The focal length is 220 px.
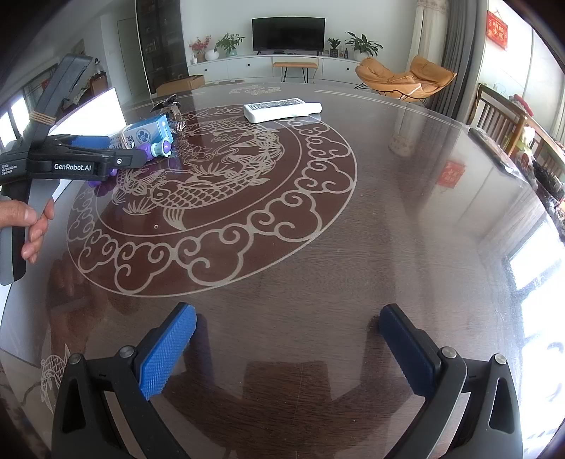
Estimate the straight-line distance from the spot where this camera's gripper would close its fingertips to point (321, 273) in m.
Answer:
0.027

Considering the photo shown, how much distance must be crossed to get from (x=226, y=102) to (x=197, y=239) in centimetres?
32.0

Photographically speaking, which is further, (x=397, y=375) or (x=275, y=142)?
(x=275, y=142)

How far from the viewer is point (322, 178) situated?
0.187m

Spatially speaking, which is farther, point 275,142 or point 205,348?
point 275,142

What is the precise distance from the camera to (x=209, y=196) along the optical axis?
17.3 cm

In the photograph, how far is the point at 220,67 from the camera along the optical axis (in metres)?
2.077

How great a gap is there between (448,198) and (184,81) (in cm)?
304.6

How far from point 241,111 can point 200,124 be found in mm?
69

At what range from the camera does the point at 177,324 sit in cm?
8.8

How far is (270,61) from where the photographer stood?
1975 mm

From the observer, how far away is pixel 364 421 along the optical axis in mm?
79

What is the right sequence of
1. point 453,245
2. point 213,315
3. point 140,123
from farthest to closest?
1. point 140,123
2. point 453,245
3. point 213,315

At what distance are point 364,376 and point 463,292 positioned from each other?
0.326 ft

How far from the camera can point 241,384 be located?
0.305 ft

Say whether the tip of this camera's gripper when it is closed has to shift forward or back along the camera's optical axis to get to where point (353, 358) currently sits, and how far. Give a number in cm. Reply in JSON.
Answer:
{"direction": "back", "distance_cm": 2.8}

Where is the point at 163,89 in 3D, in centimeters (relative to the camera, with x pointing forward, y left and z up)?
(203.9, 165.9, 206.9)

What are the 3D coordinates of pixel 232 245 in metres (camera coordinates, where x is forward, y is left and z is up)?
(0.144, 0.036, -0.002)

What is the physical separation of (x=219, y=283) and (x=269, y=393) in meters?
0.071

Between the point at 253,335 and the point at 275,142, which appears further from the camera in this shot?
the point at 275,142

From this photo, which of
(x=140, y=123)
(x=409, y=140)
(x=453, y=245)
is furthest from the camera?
(x=409, y=140)

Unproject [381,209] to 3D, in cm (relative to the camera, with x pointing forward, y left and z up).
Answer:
(16.5, -7.8, 2.7)

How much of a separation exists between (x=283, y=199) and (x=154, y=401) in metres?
0.169

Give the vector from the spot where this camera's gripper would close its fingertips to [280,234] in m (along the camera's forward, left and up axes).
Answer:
(0.020, 0.005, 0.042)

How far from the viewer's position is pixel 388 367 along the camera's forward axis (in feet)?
0.314

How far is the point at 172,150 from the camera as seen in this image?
0.229 m

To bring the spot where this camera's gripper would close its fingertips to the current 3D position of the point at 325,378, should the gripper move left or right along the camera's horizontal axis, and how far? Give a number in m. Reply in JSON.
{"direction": "right", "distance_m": 0.019}
